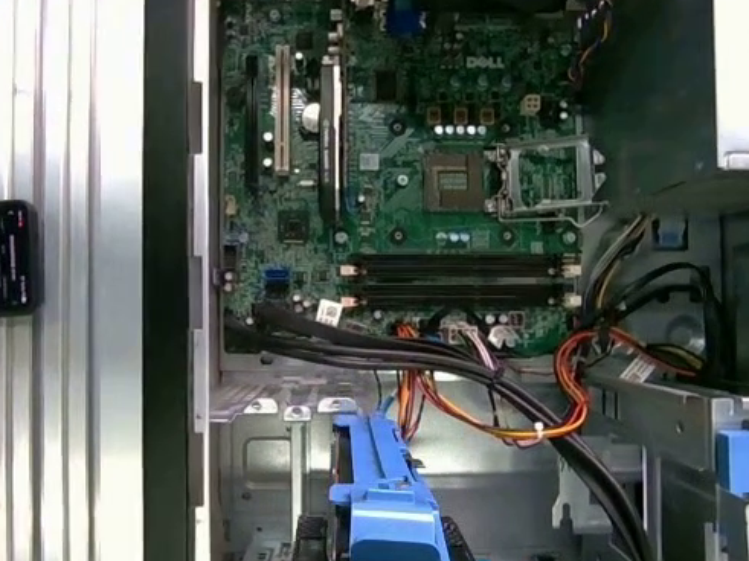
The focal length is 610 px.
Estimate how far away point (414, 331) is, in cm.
40.2
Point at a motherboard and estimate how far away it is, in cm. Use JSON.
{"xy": [408, 159], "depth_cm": 41.4}
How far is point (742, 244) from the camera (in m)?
0.406
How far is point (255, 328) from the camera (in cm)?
38.3
